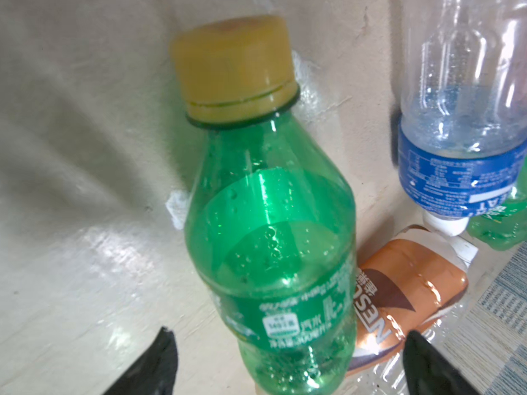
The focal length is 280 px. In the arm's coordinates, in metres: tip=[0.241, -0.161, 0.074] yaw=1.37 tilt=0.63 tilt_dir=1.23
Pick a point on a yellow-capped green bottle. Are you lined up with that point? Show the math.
Yellow-capped green bottle: pixel (273, 243)
Spot straight below the gripper: (285, 343)
Offset right in the picture ≈ 0.000 m
Offset up in the picture ≈ 0.038 m
Picture right, in the arm's axes = (cos(yaw), sin(yaw)) = (cos(1.37), sin(1.37)) = (0.199, 0.980)
Picture up, in the arm's axes = (-sin(yaw), cos(yaw)) = (-0.980, 0.199)
Move = offset right × picture right + offset up × picture up = 0.000 × (0.199, 0.980) + 0.038 × (-0.980, 0.199) = (-0.037, 0.008) m
Goal = tip + move = (0.241, -0.161) + (-0.037, 0.008) = (0.204, -0.153) m
Distance to move = √((-0.037)² + 0.008²) = 0.038 m
Lined up (within 0.02 m)? 0.038 ≥ 0.02, so no
